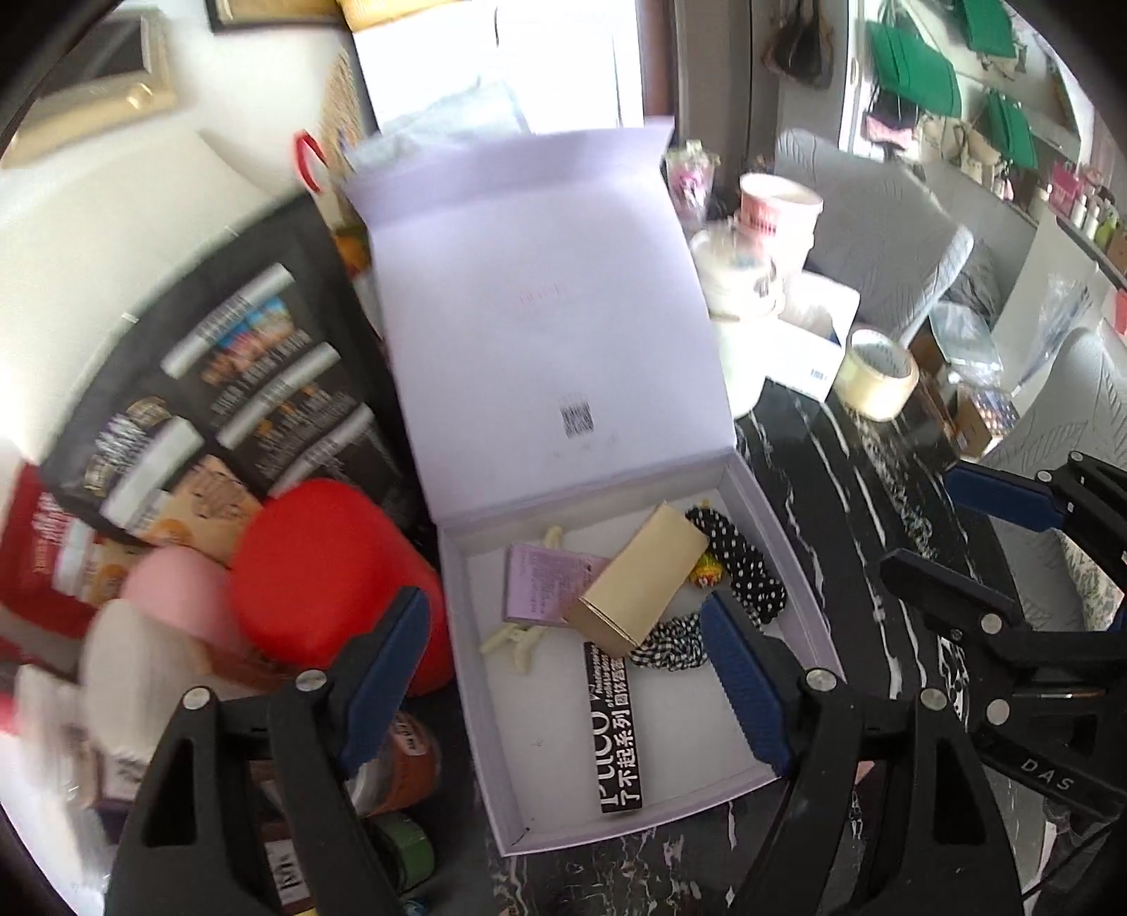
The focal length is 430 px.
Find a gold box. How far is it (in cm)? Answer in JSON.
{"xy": [624, 602], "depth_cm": 23.7}
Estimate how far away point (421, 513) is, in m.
0.328
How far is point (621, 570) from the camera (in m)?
0.250
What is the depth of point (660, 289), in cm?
27.6
